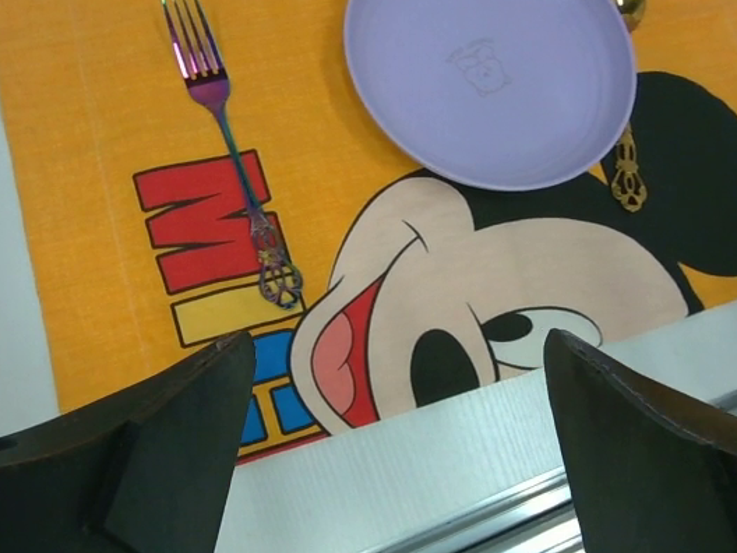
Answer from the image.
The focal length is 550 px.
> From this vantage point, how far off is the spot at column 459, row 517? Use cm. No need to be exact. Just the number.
31
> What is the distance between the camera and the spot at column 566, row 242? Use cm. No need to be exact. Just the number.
35
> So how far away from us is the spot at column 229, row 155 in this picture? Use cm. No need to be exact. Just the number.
34
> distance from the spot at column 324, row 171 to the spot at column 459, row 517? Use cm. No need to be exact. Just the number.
22
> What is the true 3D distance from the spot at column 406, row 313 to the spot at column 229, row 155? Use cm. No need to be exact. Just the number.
15
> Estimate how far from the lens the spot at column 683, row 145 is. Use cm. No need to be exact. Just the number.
38
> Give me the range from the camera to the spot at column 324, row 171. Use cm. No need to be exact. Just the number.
34
